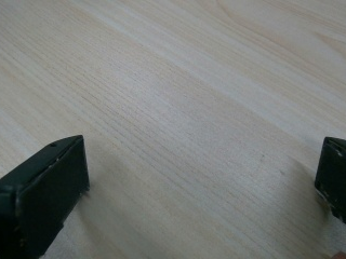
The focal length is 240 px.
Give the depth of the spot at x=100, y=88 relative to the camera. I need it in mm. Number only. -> 146
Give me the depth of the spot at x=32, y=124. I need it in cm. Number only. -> 13.8
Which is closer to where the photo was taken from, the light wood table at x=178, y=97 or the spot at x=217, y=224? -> spot at x=217, y=224
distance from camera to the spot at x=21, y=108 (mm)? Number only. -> 142
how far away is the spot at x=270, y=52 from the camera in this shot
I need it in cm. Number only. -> 15.2
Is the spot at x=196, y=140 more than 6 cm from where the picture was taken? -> Yes.
